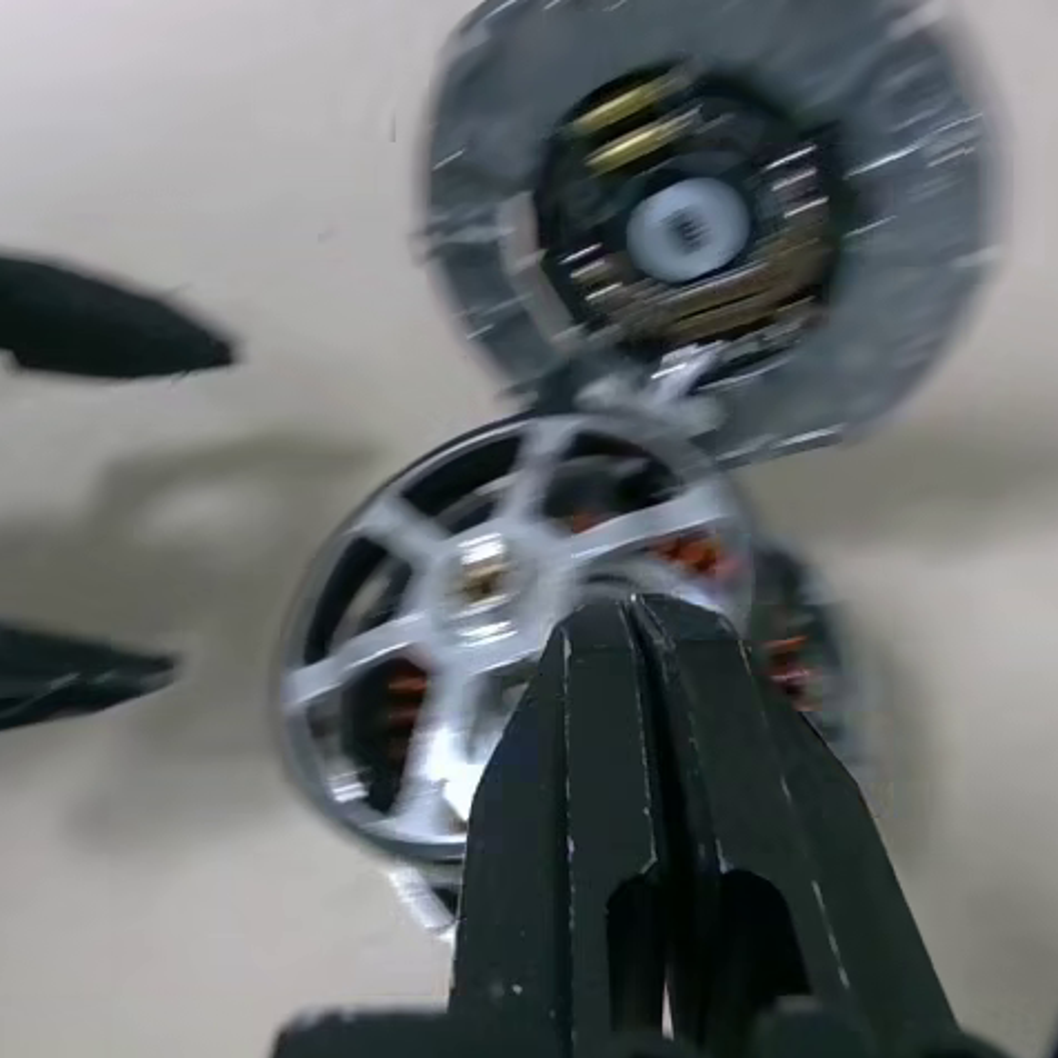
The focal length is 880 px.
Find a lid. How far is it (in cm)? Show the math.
Location: (707, 212)
Opposite edges: (425, 232), (985, 232)
Size in the image = 985 − 425 = 560 px
True size ≈ 8.9 cm
Depth = focal length × true size ÷ size in the image = 880 × 8.9 ÷ 560 = 14.0 cm
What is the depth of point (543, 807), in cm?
6.7
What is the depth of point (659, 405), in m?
0.16
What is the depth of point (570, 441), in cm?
13.8
